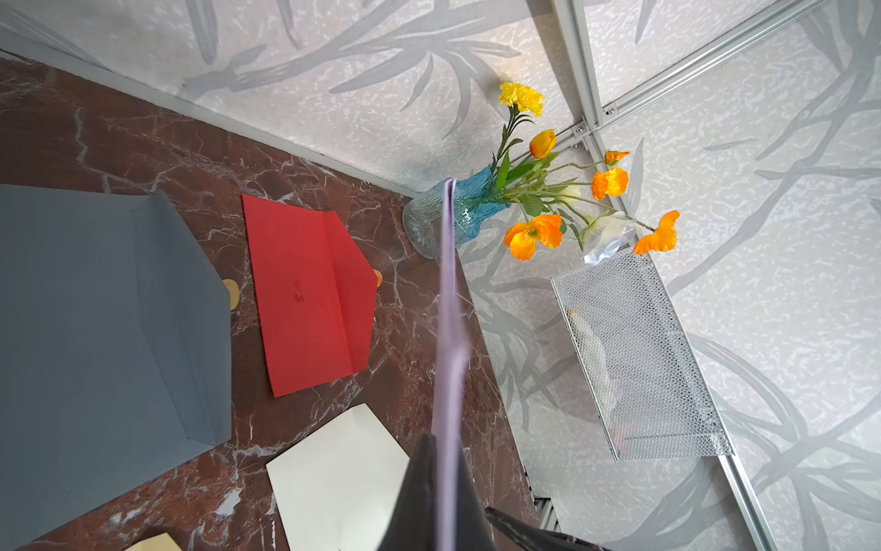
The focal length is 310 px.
**Can the hand, opened 30 cm, get around the red envelope seen at column 309, row 295?**
Yes.

**Compute the real length of the red envelope seen at column 309, row 295. Measure in cm. Roughly is fine. Leave out the unit.**
22

**Let me know the depth of the grey envelope seen at column 94, row 334. Measure in cm. Roughly is fine. Leave out the unit.**
23

**What's the distance to the red envelope seen at column 309, row 295 from the camera position in cm? Roughly is fine. Leave out the unit.**
39

